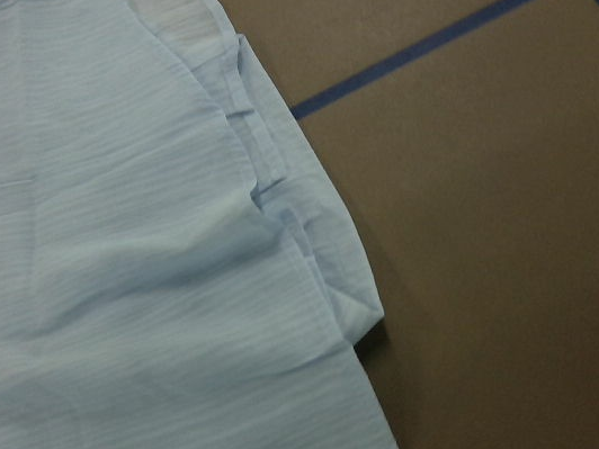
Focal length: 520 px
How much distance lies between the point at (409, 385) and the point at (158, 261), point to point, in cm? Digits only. 15
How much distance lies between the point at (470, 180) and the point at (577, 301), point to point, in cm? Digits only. 8
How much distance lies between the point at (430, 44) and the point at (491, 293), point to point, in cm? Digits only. 15
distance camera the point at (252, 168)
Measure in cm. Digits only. 30
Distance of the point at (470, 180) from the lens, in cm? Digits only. 27
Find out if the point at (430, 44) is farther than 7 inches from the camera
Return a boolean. true
